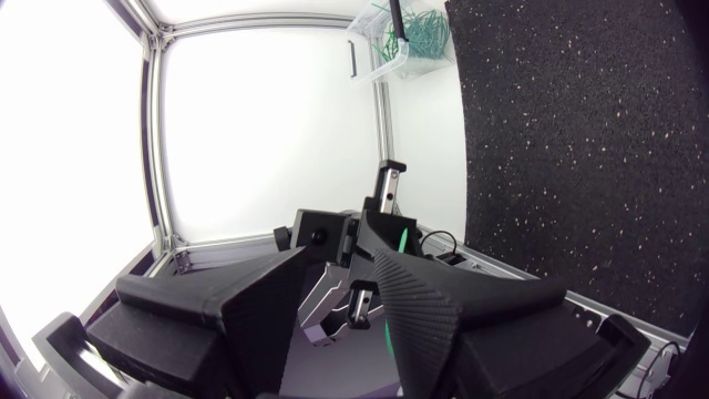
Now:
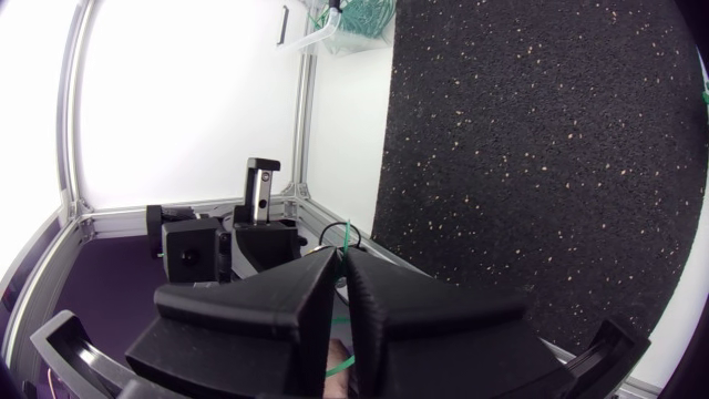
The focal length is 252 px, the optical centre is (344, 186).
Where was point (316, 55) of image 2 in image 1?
[386, 82]
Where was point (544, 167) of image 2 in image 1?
[603, 148]
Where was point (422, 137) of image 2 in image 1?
[499, 142]
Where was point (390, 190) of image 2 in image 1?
[477, 196]
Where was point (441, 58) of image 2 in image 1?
[500, 67]
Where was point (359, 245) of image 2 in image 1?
[455, 252]
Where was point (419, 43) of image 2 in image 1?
[478, 57]
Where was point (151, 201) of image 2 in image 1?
[246, 231]
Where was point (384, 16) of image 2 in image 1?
[442, 36]
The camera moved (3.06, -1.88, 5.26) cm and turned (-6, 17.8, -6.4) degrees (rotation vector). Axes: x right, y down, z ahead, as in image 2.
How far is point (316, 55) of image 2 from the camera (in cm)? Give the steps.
Same point in image 1: (386, 82)
Lens distortion: too large to triangulate
Estimated depth ≈ 72.1 cm
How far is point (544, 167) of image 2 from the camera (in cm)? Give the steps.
Same point in image 1: (603, 148)
Lens distortion: too large to triangulate
Estimated depth ≈ 25.3 cm
